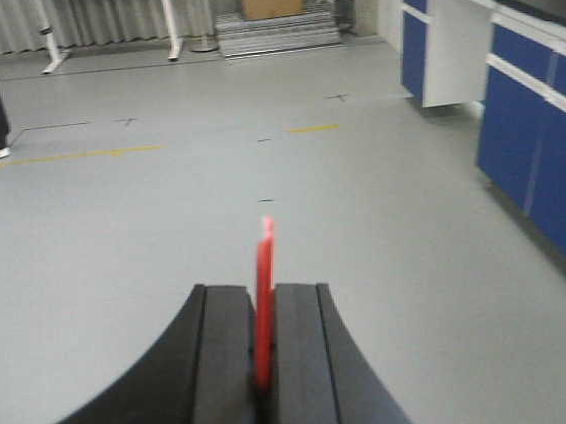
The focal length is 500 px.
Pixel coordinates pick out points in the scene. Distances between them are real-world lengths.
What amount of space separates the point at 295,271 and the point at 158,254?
20.31 inches

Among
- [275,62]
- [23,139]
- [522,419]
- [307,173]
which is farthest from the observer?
[275,62]

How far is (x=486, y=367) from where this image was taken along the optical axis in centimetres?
133.2

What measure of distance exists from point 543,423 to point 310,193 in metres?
1.167

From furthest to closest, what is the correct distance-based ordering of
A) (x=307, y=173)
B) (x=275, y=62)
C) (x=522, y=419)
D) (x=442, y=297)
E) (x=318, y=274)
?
(x=275, y=62) → (x=307, y=173) → (x=318, y=274) → (x=442, y=297) → (x=522, y=419)

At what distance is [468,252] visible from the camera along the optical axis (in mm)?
1718

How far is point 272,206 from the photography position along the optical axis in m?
2.038

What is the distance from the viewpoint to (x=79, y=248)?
6.193 feet

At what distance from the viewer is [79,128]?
2926mm

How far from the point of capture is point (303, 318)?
0.104m

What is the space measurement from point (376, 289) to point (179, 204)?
0.928m

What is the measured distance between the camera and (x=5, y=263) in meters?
1.839

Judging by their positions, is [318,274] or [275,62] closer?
[318,274]

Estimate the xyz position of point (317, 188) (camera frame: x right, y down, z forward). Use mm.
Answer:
(145, -100, 2132)

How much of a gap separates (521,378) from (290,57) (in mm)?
3040

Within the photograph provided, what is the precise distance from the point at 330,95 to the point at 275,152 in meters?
0.819

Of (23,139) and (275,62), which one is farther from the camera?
(275,62)

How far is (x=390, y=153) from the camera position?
7.739ft

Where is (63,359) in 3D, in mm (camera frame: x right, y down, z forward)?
(-627, 422, 1438)

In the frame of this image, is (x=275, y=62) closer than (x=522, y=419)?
No

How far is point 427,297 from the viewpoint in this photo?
1.553m

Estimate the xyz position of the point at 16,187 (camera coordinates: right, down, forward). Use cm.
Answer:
(-126.3, -11.6, 234.5)

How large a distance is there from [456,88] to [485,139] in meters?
0.673
